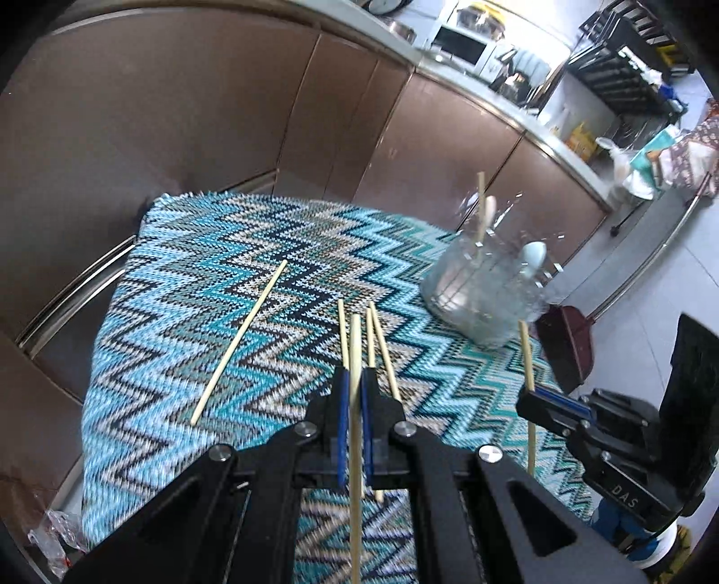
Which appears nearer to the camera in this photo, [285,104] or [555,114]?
[285,104]

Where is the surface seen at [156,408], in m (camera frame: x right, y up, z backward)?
(-0.155, -0.082, -0.162)

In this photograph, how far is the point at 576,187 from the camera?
685 millimetres

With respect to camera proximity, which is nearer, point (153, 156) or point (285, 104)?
point (153, 156)

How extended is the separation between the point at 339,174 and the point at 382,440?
88.7 cm

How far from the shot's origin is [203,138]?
0.29 metres

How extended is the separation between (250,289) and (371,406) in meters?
0.21

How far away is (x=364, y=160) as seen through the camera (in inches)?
37.56

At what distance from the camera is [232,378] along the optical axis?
203 mm

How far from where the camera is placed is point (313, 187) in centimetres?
73.5

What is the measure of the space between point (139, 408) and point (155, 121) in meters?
0.30

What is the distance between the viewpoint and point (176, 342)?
200 millimetres

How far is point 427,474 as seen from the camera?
2.39 inches

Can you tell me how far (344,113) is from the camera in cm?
58.5

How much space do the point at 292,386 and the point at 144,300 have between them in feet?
0.54

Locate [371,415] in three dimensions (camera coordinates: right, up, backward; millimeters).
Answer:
(5, -38, -87)

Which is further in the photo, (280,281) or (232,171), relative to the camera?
(232,171)

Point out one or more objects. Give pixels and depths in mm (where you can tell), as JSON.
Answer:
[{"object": "microwave", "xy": [459, 45]}, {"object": "pale bamboo chopstick", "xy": [355, 342], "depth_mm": 130}, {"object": "dark red dustpan", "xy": [566, 351], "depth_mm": 634}, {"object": "zigzag mat", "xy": [180, 279], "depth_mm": 236}]
